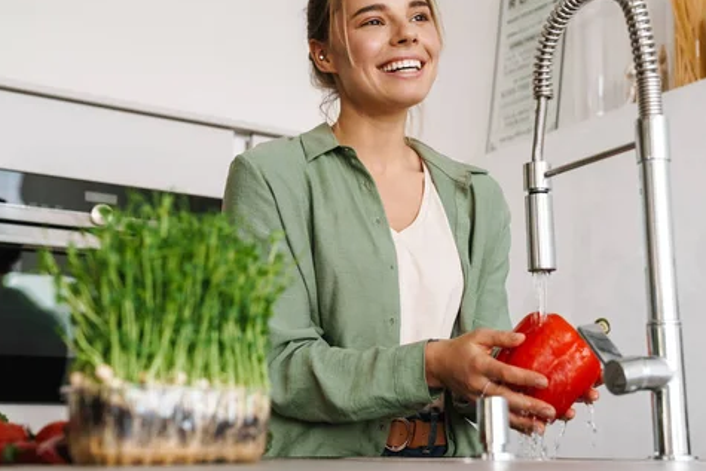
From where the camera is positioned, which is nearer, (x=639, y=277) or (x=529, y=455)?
(x=529, y=455)

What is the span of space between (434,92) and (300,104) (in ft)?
1.56

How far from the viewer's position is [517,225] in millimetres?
2758

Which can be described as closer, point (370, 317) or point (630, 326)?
point (370, 317)

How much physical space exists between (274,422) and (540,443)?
1.17 feet

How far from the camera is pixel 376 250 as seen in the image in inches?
54.2

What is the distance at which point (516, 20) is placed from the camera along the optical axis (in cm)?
316

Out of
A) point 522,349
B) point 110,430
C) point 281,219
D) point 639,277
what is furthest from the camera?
point 639,277

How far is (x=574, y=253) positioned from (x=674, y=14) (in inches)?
24.0

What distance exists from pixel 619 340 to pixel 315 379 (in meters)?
1.40

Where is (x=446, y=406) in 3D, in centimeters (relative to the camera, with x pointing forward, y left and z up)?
(129, -12, -22)

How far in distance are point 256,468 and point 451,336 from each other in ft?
2.73

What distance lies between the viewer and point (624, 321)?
2.34 m

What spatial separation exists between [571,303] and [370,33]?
1216mm

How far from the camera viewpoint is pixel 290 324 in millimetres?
1212

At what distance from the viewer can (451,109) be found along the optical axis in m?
3.40

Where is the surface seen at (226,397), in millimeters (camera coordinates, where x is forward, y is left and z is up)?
(642, 79, -102)

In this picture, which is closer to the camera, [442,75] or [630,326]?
[630,326]

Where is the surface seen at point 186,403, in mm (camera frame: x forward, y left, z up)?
(623, 101, -102)

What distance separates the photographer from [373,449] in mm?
1261

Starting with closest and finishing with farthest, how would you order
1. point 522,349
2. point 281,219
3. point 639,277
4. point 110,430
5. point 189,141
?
1. point 110,430
2. point 522,349
3. point 281,219
4. point 639,277
5. point 189,141

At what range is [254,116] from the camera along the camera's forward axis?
322 centimetres

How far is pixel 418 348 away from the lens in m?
1.06
